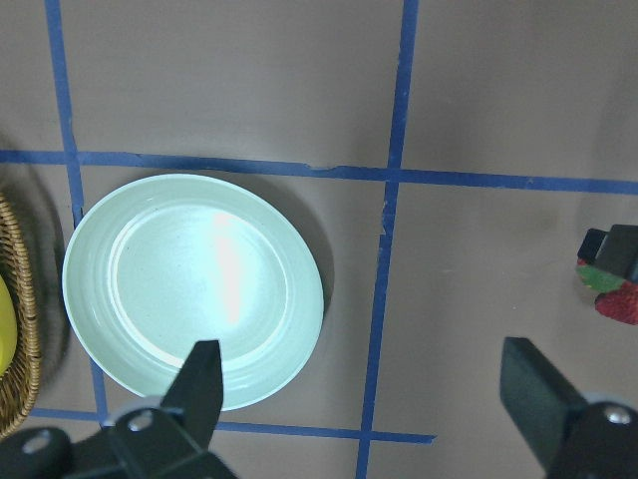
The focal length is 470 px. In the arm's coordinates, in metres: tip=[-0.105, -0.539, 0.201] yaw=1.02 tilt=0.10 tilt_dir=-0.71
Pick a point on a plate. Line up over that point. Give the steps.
Plate: pixel (180, 259)
Where the gripper would land: (351, 210)
Gap right in the picture ≈ -0.132 m
Gap up in the picture ≈ -0.038 m
Picture right, in the arm's axes = (cos(yaw), sin(yaw)) = (cos(1.02), sin(1.02)) = (0.523, 0.852)
Picture up, in the arm's axes = (-sin(yaw), cos(yaw)) = (-0.852, 0.523)
Move = gap right · picture right + gap up · picture up = -0.132 · (0.523, 0.852) + (-0.038) · (-0.852, 0.523) = (-0.037, -0.132) m
New position = tip + move = (-0.105, -0.539) + (-0.037, -0.132) = (-0.142, -0.671) m
Length of the move = √((-0.037)² + (-0.132)²) = 0.137 m
Lined up already (within 0.02 m)? 0.137 ≥ 0.02, so no
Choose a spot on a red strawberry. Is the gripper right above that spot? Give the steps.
Red strawberry: pixel (616, 304)
Where the gripper would land: (351, 210)
Gap right in the picture ≈ 0.197 m
Gap up in the picture ≈ -0.071 m
Picture right, in the arm's axes = (cos(yaw), sin(yaw)) = (cos(1.02), sin(1.02)) = (0.523, 0.852)
Picture up, in the arm's axes = (-sin(yaw), cos(yaw)) = (-0.852, 0.523)
Move = gap right · picture right + gap up · picture up = 0.197 · (0.523, 0.852) + (-0.071) · (-0.852, 0.523) = (0.164, 0.131) m
New position = tip + move = (-0.105, -0.539) + (0.164, 0.131) = (0.059, -0.408) m
Length of the move = √(0.164² + 0.131²) = 0.210 m
Lined up (within 0.02 m)? 0.210 ≥ 0.02, so no
